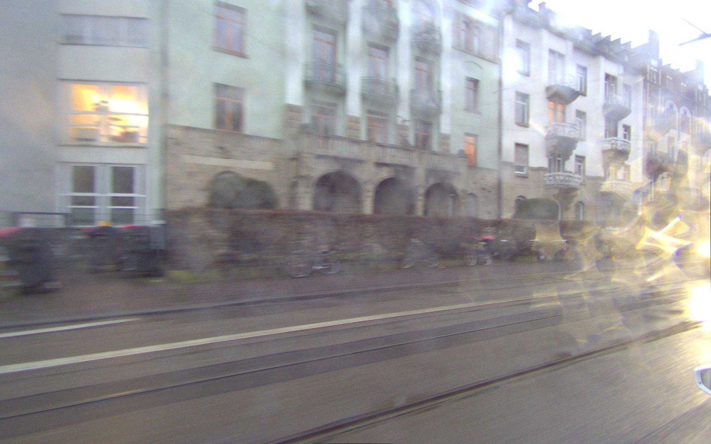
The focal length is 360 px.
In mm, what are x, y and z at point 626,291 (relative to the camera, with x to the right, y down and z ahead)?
(6545, 1568, 8881)

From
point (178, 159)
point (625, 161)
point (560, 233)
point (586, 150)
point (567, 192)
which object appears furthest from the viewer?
point (625, 161)

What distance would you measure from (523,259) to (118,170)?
22.3 m

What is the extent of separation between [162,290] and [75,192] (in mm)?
12570

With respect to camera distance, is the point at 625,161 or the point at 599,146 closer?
the point at 599,146

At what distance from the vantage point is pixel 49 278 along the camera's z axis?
8293 millimetres

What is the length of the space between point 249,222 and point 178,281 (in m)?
2.46

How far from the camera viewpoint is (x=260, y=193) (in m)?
11.7

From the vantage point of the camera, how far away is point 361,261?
12.2m

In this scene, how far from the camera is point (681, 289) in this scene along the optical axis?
9296mm

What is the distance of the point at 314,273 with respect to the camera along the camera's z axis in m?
10.9

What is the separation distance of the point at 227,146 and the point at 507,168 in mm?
18207

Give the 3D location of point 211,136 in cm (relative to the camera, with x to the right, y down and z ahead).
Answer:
(-619, -360, 1542)

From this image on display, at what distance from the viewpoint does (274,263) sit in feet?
35.6

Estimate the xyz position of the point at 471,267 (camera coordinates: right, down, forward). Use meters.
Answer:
(4.09, 1.49, 13.11)

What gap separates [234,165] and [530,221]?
13784 millimetres

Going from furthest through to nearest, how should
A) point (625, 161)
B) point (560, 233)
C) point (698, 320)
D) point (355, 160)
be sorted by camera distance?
1. point (625, 161)
2. point (560, 233)
3. point (355, 160)
4. point (698, 320)

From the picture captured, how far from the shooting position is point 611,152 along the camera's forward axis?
31.8 meters

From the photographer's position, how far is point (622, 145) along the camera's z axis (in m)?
30.8

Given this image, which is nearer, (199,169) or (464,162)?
(199,169)

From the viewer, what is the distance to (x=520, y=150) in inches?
1038

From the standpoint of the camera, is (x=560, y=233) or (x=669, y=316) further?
(x=560, y=233)

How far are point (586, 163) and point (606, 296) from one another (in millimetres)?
26737
